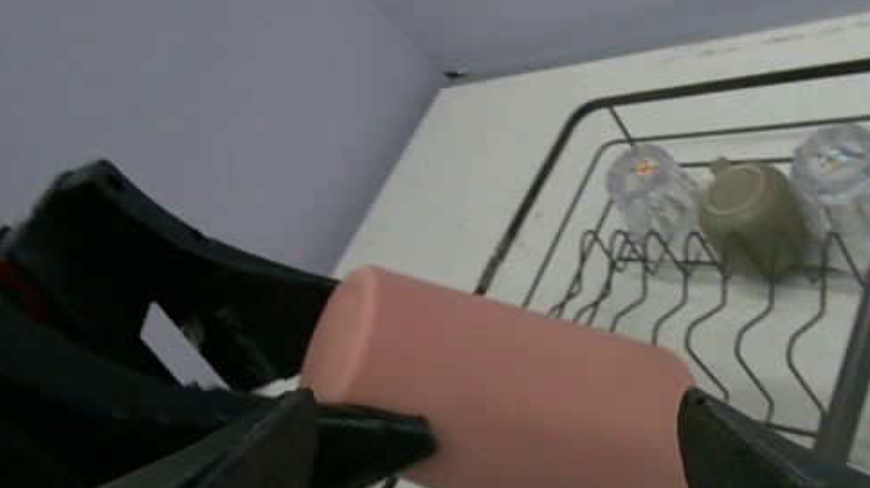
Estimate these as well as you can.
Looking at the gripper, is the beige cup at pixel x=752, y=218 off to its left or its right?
For the beige cup at pixel x=752, y=218, it's right.
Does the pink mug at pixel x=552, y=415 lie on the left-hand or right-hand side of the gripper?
For the pink mug at pixel x=552, y=415, it's right.
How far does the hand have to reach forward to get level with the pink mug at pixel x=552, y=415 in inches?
1.5 inches ahead.
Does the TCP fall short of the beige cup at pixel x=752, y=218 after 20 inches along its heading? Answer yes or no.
no
